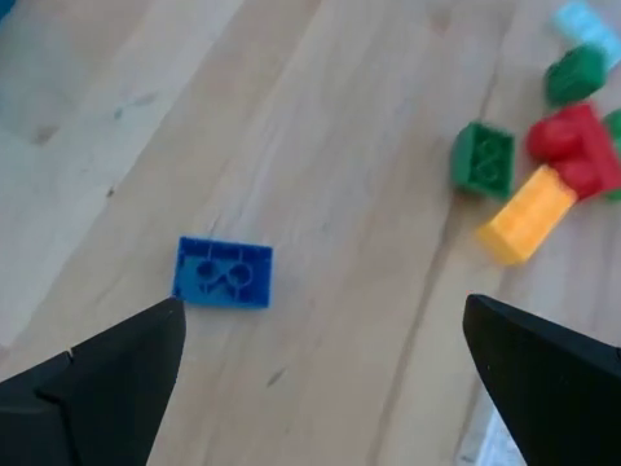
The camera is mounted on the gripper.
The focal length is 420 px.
(1) Which is nearer to the camera, would you say: pixel x=238, y=157 or pixel x=412, y=49?
Solution: pixel x=238, y=157
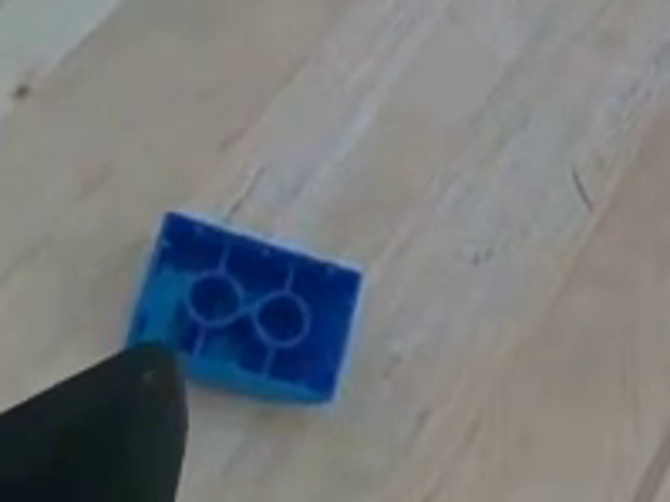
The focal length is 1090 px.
(2) Which is nearer to the camera, would you say: pixel x=180, y=348 or pixel x=516, y=288?
Solution: pixel x=180, y=348
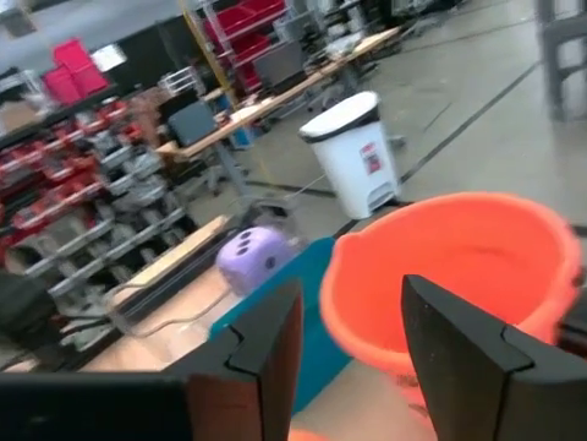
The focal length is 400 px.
(3) Which is nearer to the camera, would you say: pixel x=438, y=48 or pixel x=23, y=344?
Solution: pixel x=23, y=344
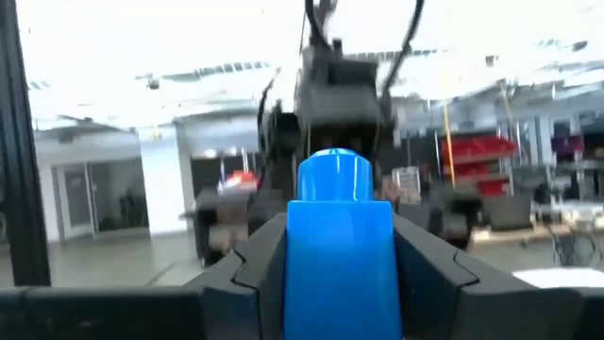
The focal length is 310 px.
(4) Which is nearer to the camera, would you say: pixel x=228, y=65 or pixel x=426, y=161?
Solution: pixel x=228, y=65
